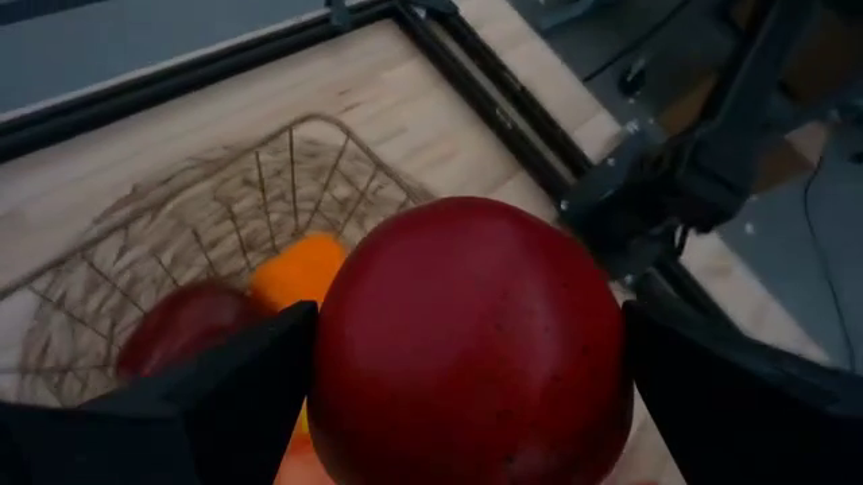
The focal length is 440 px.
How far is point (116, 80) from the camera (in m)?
0.362
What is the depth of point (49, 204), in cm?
32.5
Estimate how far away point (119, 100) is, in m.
0.360
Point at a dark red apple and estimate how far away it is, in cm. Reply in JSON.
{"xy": [472, 391], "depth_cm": 7.7}
